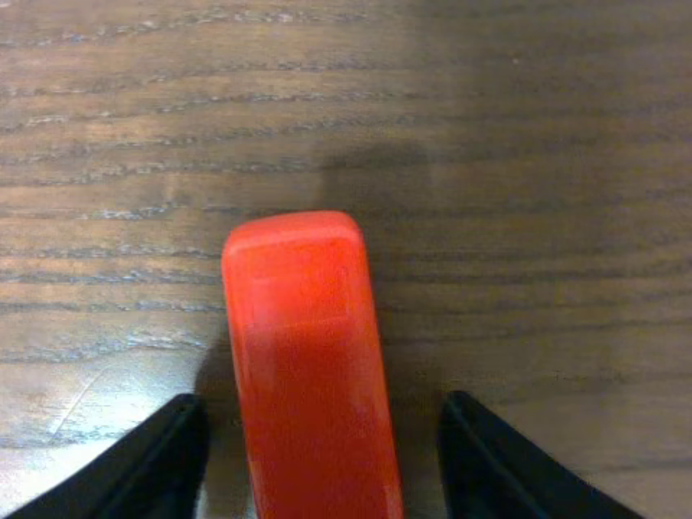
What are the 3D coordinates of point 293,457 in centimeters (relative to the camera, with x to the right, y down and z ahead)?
(-0.8, 2.8, 6.7)

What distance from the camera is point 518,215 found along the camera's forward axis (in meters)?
0.104

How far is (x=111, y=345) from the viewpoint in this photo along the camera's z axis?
96mm

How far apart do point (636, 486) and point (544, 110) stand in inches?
3.31

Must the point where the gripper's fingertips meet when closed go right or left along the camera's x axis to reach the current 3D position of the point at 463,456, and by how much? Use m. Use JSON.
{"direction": "right", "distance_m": 0.026}

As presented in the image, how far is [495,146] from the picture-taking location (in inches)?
4.08

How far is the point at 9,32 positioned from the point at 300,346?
96 millimetres

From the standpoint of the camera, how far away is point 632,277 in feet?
0.345

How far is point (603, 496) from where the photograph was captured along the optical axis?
0.057m

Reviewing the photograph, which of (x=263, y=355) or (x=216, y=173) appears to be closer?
(x=263, y=355)

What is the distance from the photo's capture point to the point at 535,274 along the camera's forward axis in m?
0.104

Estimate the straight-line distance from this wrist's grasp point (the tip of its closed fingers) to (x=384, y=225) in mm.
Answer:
44

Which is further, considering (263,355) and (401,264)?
(401,264)

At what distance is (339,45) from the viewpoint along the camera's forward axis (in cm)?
10.2

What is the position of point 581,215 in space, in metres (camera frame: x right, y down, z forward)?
(0.051, -0.010, 0.105)

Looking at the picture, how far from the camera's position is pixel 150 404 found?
0.316 feet

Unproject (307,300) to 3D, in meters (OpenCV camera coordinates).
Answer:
(-0.005, 0.006, 0.066)

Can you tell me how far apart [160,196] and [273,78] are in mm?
35

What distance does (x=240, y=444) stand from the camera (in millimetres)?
97

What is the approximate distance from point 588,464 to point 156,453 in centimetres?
8.9

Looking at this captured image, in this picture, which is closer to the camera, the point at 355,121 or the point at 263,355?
the point at 263,355

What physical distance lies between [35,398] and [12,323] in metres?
0.017

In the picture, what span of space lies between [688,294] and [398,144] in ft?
0.235

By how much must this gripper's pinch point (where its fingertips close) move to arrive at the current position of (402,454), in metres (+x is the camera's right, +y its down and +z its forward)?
(0.018, 0.007, 0.005)
